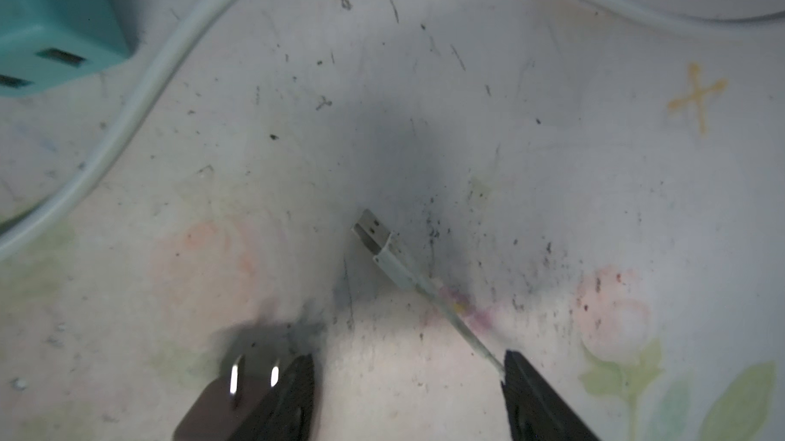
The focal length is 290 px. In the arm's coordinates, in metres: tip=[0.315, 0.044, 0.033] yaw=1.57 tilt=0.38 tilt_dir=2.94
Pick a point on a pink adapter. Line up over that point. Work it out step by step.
Pink adapter: at (222, 407)
Spot straight below the gripper: (399, 331)
Error right in the picture: about -0.062 m
Error up in the picture: about -0.016 m
Picture right, in the arm's axes = (cos(yaw), sin(yaw)) = (cos(1.57), sin(1.57)) = (0.001, 1.000)
Picture up, in the arm's axes = (-sin(yaw), cos(yaw)) = (-1.000, 0.001)
Move = error right * picture right + error up * picture up = -0.062 * (0.001, 1.000) + (-0.016) * (-1.000, 0.001) = (0.016, -0.062) m
Target = tip + move = (0.315, 0.044) + (0.016, -0.062) = (0.331, -0.018) m
Distance to move = sqrt(0.016^2 + (-0.062)^2) = 0.064 m
Lined up to begin with (within 0.02 m)? 0.064 >= 0.02, so no
